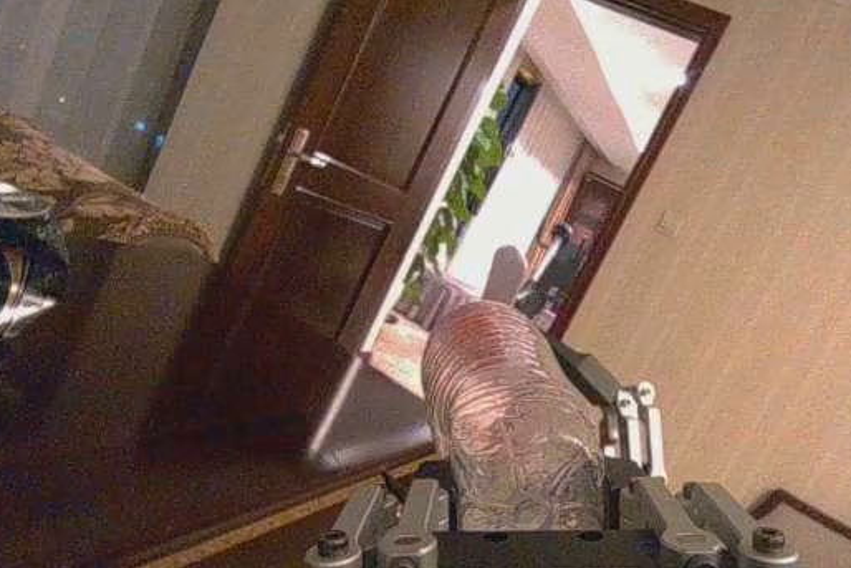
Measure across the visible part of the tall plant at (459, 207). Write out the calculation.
Actual size ~ 107.1 cm
Endpoints: (412, 301), (499, 128)
Size in the image = sqrt((499 - 412)**2 + (301 - 128)**2) = 194 px
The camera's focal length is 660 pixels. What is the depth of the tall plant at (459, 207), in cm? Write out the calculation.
Distance = focal length * actual size / size in the image = 660 * 107.1 / 194 = 364.4 cm
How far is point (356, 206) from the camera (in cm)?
259.2
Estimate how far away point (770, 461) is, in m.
2.41
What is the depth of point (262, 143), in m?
2.28
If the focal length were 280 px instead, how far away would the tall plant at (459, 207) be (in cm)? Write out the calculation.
Distance = focal length * actual size / size in the image = 280 * 107.1 / 194 = 154.6 cm
